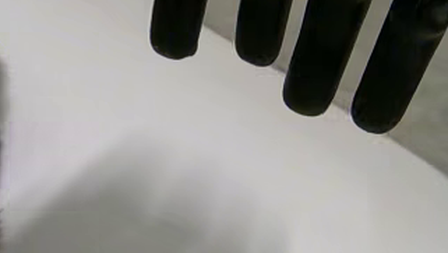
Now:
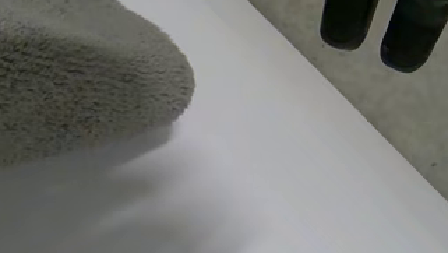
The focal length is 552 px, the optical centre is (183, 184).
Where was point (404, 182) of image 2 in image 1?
[215, 59]
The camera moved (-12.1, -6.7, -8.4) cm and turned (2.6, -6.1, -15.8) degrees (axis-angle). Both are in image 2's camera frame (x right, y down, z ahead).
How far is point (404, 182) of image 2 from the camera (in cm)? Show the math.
In image 1: (215, 59)
Lens distortion: small
With the camera's turn undone = (215, 59) rotated by (-2.6, 6.1, 15.8) degrees = (303, 105)
Disparity in x = 303 - 404 = -101 px
Pixels from centre = 303 - 183 = 120 px
Depth = (focal length · move right - pixels from centre · move ahead) / disparity = (552 · (-12.1) - 120 · (-8.4)) / (-101) = (-6679.2 - (-1008)) / (-101) = -5671.2 / (-101) = 56.2 cm
